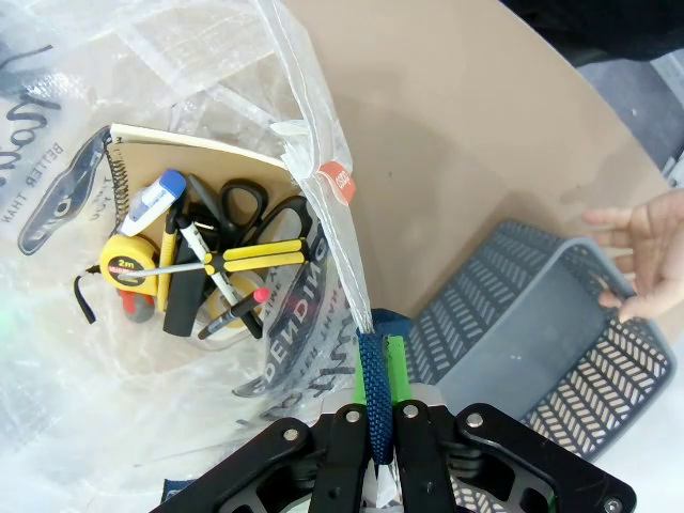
Weighing point (345, 456) against point (647, 166) for camera distance, the nearer is point (345, 456).
Comparing point (291, 243) with point (507, 95), the nearer to the camera is point (291, 243).
The distance between the lens and point (644, 441) is 40 cm.
The Euclidean distance from point (647, 166) to point (345, 456) measures 43 cm.
The camera sees point (167, 290) at a depth of 21 cm.
